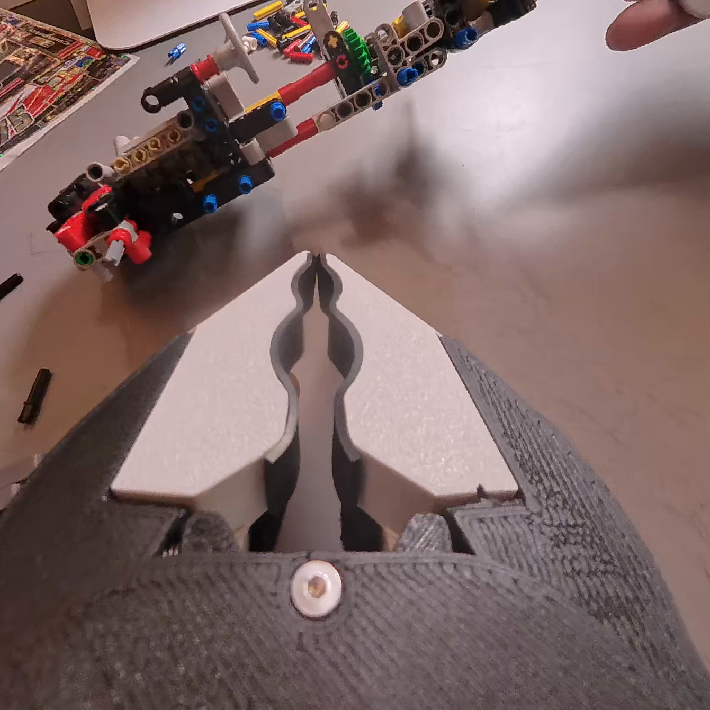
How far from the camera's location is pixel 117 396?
3.09 inches

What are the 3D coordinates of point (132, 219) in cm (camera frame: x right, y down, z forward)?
(-9.4, -5.8, 16.4)

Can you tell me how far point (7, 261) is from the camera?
211mm

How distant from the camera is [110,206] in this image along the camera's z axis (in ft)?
0.492

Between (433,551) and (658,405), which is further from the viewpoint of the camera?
(658,405)

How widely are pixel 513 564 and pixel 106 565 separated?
0.053 metres

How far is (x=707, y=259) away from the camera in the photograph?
18.3cm

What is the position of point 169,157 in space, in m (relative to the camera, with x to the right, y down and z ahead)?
(-0.074, -0.079, 0.153)

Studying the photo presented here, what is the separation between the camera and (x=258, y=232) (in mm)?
206

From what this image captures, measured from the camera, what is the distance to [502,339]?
17.8 cm

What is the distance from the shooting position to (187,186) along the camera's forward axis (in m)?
0.163

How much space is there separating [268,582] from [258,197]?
20.0 cm

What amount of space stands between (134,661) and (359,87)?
0.594 ft

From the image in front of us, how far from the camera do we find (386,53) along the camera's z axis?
0.488ft

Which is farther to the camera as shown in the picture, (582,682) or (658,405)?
(658,405)

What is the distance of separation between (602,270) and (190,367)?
0.173 metres

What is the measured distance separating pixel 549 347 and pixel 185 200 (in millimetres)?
159

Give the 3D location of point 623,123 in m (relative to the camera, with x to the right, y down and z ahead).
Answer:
(0.134, -0.119, 0.212)

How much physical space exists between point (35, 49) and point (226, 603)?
42.8cm

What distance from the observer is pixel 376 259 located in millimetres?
196
